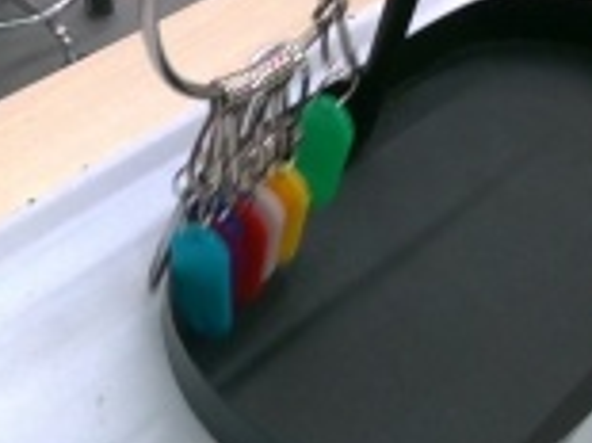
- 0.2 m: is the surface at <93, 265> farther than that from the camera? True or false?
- true
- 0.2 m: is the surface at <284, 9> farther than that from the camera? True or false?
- true
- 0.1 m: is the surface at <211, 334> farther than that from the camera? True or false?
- true
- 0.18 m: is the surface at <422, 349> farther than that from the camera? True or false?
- true
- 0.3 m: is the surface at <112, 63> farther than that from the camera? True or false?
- true
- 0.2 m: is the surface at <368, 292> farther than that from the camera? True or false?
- true
